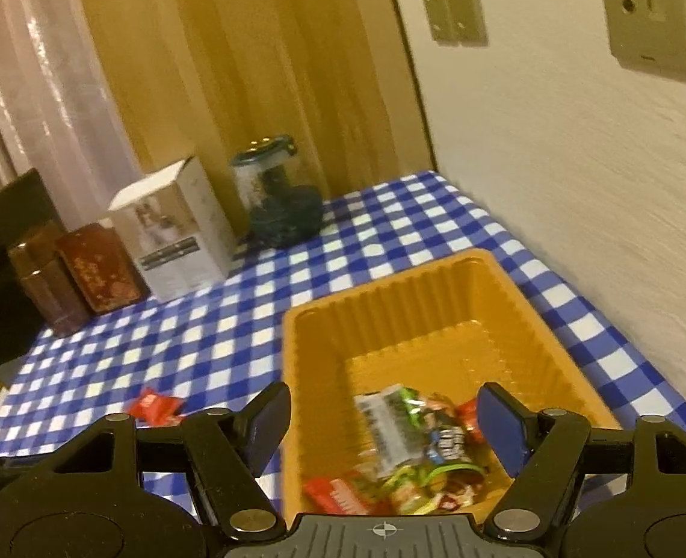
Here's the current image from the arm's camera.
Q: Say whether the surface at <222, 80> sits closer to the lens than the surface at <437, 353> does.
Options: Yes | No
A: No
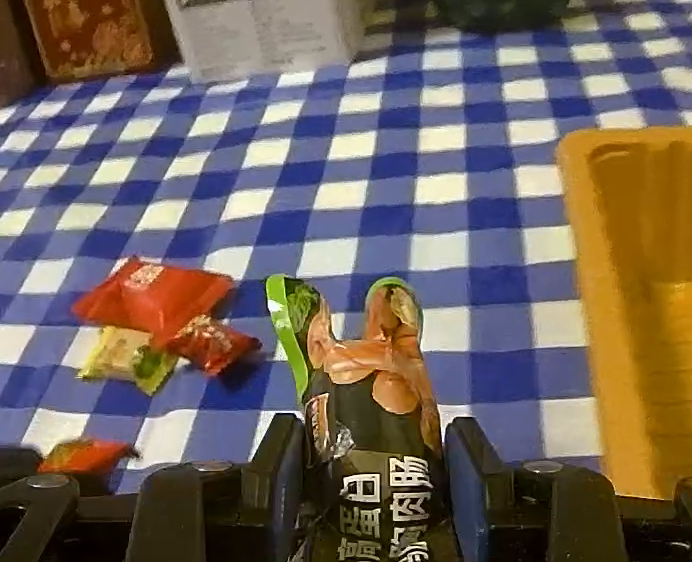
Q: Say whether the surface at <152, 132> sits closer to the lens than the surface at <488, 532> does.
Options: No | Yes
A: No
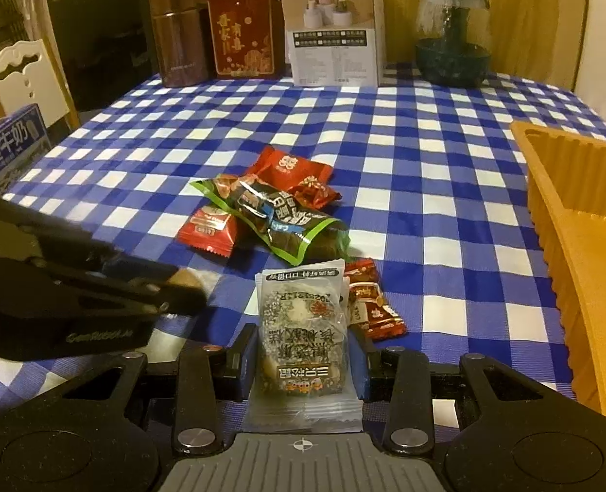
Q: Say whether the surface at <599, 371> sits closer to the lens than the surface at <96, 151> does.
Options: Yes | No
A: Yes
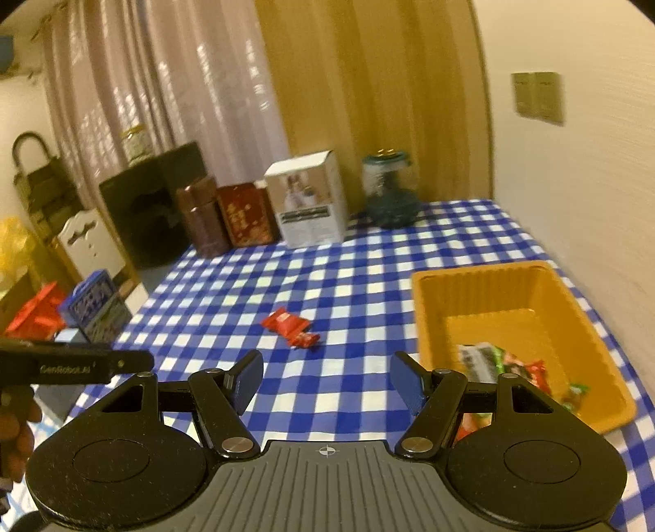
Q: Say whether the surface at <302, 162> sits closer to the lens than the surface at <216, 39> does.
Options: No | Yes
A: Yes
